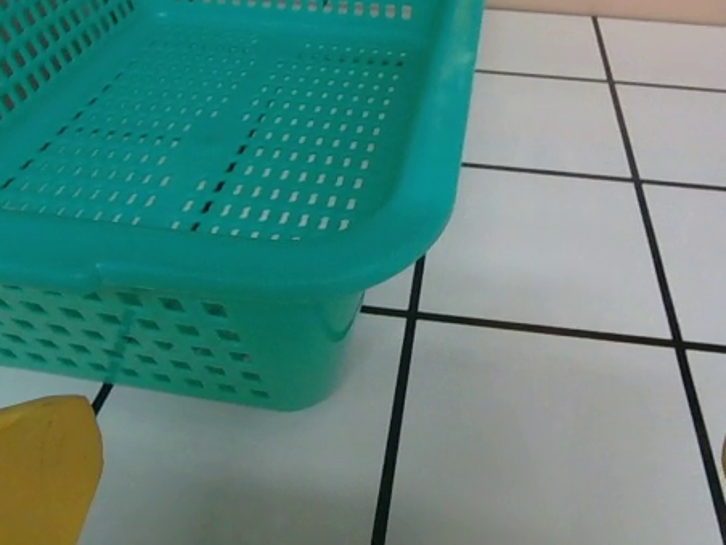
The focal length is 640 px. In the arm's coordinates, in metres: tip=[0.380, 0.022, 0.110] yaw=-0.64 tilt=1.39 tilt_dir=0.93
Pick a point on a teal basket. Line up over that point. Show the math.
Teal basket: pixel (180, 251)
Spot straight below the gripper: below the picture
Gap right in the picture ≈ -0.042 m
Gap up in the picture ≈ 0.033 m
Picture right, in the arm's axes = (cos(yaw), sin(yaw)) = (cos(-0.64), sin(-0.64)) = (0.802, -0.597)
Picture up, in the arm's axes = (-sin(yaw), cos(yaw)) = (0.597, 0.802)
Move = gap right · picture right + gap up · picture up = -0.042 · (0.802, -0.597) + 0.033 · (0.597, 0.802) = (-0.014, 0.052) m
Goal = tip + move = (0.380, 0.022) + (-0.014, 0.052) = (0.366, 0.074) m
Distance to move = √((-0.014)² + 0.052²) = 0.054 m
Already lined up (within 0.02 m)? 0.054 ≥ 0.02, so no
